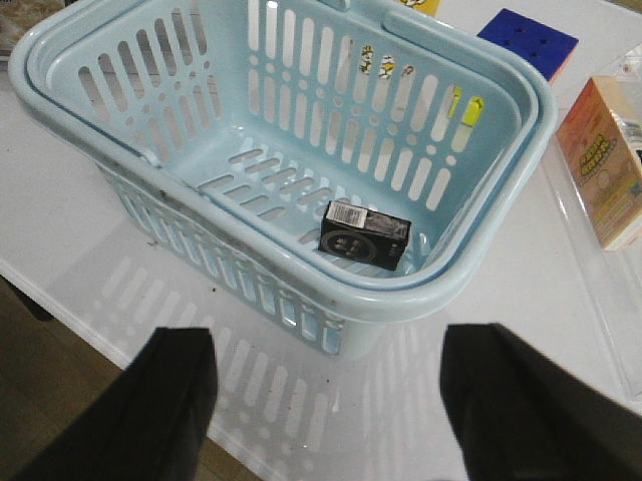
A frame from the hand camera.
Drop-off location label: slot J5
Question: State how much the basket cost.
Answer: I can't tell its price from the photo.

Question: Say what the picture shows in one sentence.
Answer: A light blue slotted basket holding a small black box stands on a pale table, with a few other items around it and gripper fingers in the foreground.

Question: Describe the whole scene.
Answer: A light blue plastic basket with slotted sides sits on a pale tabletop, with a small black box lying inside it. Behind and to the right of the basket are other items, including a dark blue object and an orange-brown box. Two dark, blurry gripper fingers show at the bottom of the view.

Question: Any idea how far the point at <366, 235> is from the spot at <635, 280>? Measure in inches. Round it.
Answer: ~11 in

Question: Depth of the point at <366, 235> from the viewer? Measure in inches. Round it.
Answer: 16 in, roughly.

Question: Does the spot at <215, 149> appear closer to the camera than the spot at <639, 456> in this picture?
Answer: no

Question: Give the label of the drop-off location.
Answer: Slot J5

